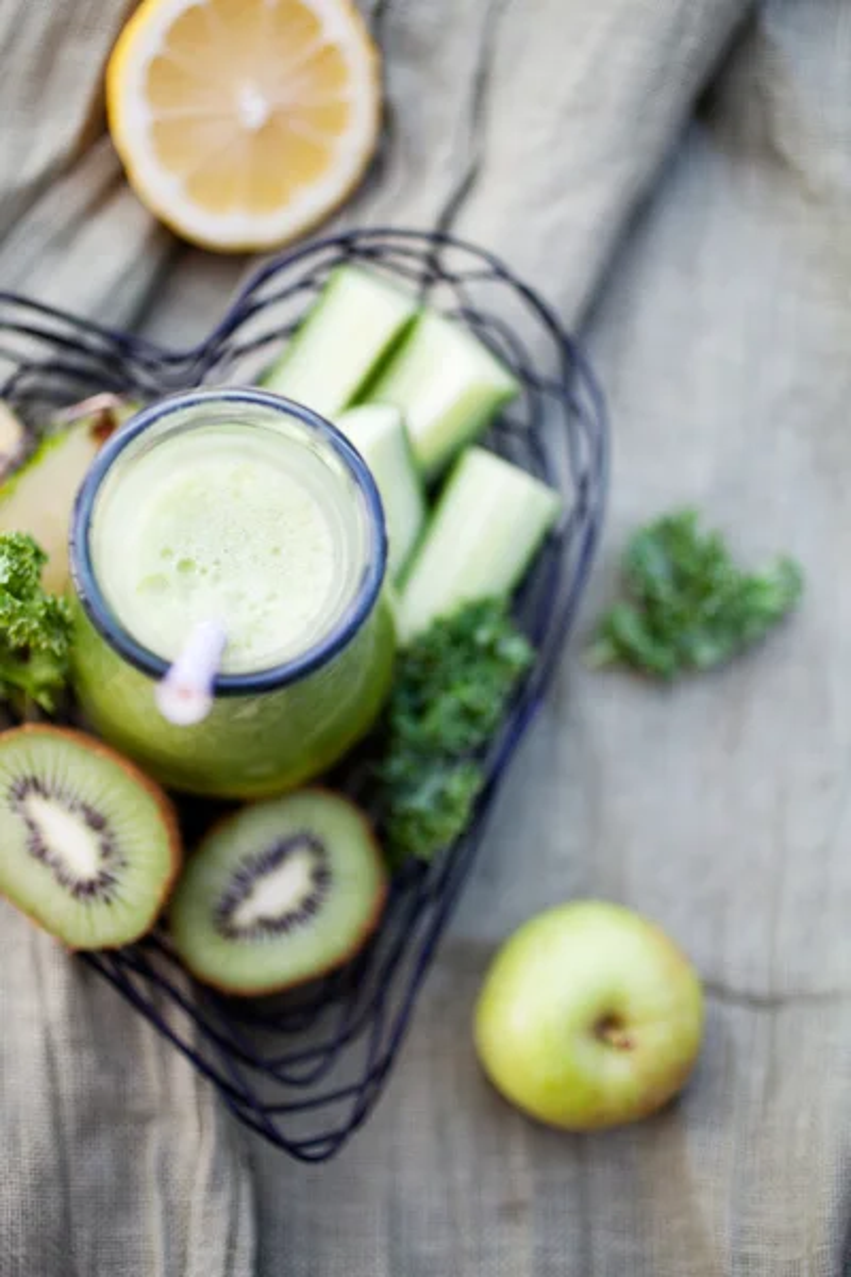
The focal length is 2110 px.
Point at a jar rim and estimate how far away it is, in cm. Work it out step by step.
Location: (286, 667)
Endpoints: (77, 505), (384, 577)
Size in pixels = √((384 - 77)² + (577 - 505)²) = 315 px
Physical size ≈ 6.8 cm
Depth = focal length · physical size / size in pixels = 2110 · 6.8 / 315 = 45.5 cm
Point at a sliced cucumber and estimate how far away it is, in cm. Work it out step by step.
Location: (477, 539)
Endpoints: (403, 639), (526, 473)
Size in pixels = √((526 - 403)² + (639 - 473)²) = 207 px
Physical size ≈ 5.4 cm
Depth = focal length · physical size / size in pixels = 2110 · 5.4 / 207 = 55.0 cm
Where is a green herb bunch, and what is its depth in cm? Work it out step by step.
Location: (443, 726)
Endpoints: (396, 863), (488, 601)
Size in pixels = √((488 - 396)² + (863 - 601)²) = 278 px
Physical size ≈ 7.1 cm
Depth = focal length · physical size / size in pixels = 2110 · 7.1 / 278 = 53.9 cm
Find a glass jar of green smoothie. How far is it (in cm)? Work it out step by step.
Location: (241, 573)
Endpoints: (211, 390), (249, 794)
Size in pixels = √((249 - 211)² + (794 - 390)²) = 406 px
Physical size ≈ 9.0 cm
Depth = focal length · physical size / size in pixels = 2110 · 9.0 / 406 = 46.8 cm
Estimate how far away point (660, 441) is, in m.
0.61
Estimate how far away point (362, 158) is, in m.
0.58
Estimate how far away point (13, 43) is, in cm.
56.5
